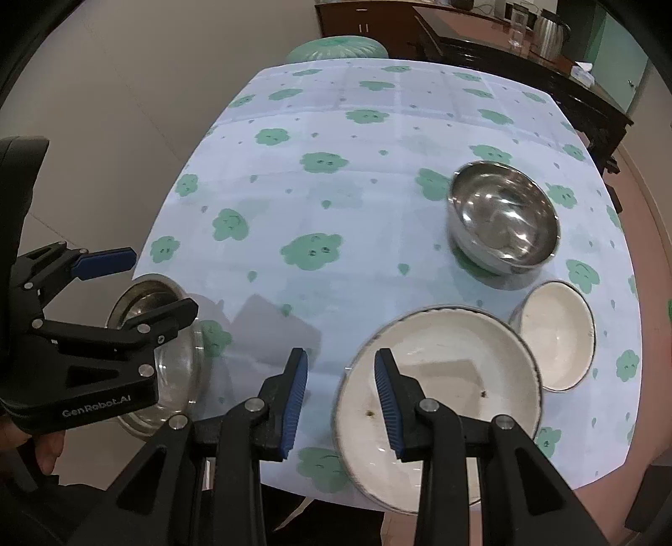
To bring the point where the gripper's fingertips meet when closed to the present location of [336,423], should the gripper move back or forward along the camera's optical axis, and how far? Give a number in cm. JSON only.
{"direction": "forward", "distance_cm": 3.1}

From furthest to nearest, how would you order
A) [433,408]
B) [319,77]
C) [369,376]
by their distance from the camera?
[319,77]
[369,376]
[433,408]

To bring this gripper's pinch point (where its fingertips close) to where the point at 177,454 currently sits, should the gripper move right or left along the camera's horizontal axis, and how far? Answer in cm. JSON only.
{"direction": "left", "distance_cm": 4.7}

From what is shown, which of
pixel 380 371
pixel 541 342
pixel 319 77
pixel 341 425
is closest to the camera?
pixel 380 371

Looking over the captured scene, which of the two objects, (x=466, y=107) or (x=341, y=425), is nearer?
(x=341, y=425)

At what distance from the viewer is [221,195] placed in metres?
0.333

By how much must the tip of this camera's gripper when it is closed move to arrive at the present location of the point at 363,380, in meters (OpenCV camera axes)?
(0.018, 0.032, 0.055)

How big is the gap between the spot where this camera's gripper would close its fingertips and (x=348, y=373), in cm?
4.8

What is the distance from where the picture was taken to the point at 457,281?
0.248m

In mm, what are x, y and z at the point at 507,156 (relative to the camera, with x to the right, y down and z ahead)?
(256, -201, 291)

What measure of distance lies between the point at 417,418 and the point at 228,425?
2.36 inches

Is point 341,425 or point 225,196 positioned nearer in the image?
point 341,425

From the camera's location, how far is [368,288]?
10.19 inches

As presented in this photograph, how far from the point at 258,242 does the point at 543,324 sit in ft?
1.127

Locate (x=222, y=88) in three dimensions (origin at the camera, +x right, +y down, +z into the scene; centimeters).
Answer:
(-45.8, -78.8, 70.5)

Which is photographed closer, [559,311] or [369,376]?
[369,376]

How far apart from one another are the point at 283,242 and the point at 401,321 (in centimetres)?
17.4

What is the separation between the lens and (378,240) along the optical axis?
275 mm

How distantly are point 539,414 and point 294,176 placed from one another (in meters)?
0.376

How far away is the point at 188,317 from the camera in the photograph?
0.455 feet

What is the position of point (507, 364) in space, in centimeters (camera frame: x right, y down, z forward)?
(13.9, 6.2, 17.3)

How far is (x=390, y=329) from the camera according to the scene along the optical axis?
178 millimetres

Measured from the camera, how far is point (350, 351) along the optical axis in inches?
9.46

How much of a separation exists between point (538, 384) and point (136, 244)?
0.821 metres

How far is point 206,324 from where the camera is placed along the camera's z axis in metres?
0.271

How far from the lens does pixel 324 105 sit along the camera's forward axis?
14.77 inches

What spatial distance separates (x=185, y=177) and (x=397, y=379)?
461 mm
